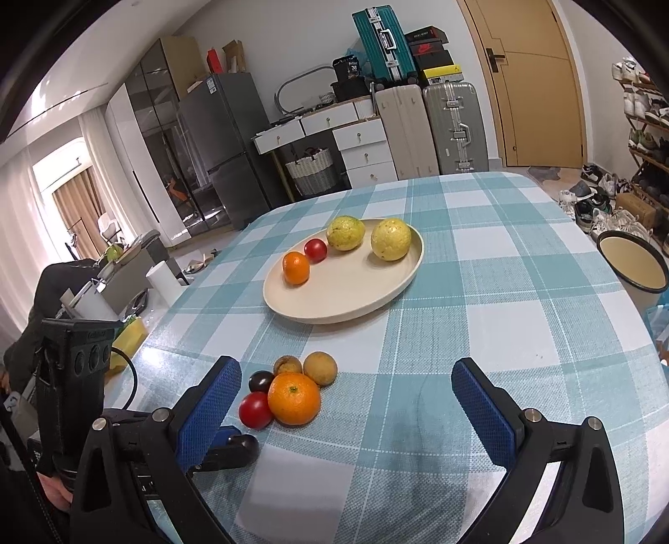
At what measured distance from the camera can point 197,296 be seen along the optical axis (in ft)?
1.44

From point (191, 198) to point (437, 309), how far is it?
123.45 inches

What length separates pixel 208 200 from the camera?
8.094 feet

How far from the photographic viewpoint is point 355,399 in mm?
196

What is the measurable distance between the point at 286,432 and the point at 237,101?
2.43 m

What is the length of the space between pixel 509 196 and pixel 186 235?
3467mm

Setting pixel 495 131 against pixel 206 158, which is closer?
pixel 495 131

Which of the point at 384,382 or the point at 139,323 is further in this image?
the point at 139,323

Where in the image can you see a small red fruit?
(315, 250)

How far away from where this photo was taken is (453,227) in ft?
1.16

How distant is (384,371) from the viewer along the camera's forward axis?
0.21m

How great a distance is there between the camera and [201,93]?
57.78 inches

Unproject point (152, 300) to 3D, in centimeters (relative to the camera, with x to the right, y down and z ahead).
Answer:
(-74.1, 4.0, 77.4)

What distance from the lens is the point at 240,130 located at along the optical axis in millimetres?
1718

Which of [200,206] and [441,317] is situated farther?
[200,206]

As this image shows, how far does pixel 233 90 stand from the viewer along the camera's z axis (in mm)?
1563

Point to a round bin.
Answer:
[631,268]

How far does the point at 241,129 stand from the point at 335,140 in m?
0.86

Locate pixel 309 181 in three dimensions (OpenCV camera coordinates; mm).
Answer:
(-295, -860, 1910)
